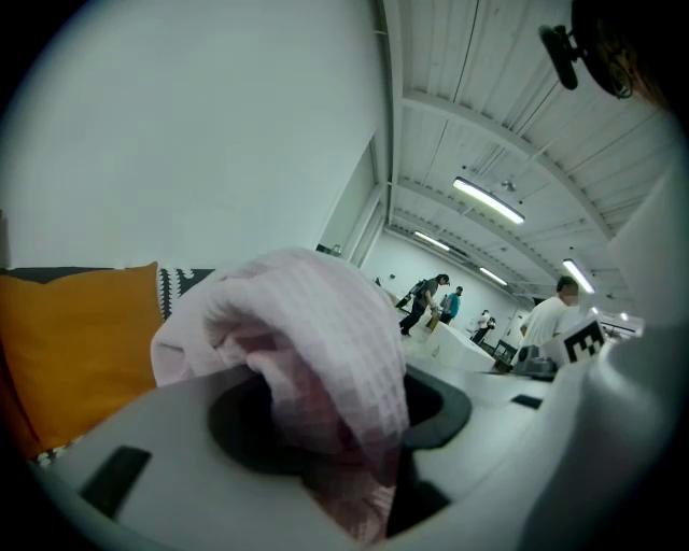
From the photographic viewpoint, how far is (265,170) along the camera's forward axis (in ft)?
2.147

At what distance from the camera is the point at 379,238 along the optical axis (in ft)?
15.069

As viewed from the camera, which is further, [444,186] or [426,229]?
[426,229]

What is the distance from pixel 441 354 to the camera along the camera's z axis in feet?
8.208

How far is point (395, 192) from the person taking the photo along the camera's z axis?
10.454 feet

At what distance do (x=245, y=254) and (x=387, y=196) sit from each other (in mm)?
3505

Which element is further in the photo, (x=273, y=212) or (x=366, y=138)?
(x=366, y=138)

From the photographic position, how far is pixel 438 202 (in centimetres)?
269.0

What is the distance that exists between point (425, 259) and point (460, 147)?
3.234m

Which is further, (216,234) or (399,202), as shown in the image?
(399,202)

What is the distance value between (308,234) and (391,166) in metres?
2.302

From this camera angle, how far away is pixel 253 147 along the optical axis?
0.530m

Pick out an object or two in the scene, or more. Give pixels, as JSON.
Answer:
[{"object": "cloth", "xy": [313, 334]}]

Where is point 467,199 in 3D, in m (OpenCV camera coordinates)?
(2.240, -1.387, 2.362)

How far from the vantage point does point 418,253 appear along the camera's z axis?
4399 mm

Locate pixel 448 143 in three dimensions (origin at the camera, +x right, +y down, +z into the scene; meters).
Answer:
(1.330, -1.691, 1.512)

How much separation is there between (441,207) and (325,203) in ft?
9.581

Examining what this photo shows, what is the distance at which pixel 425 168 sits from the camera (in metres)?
2.216
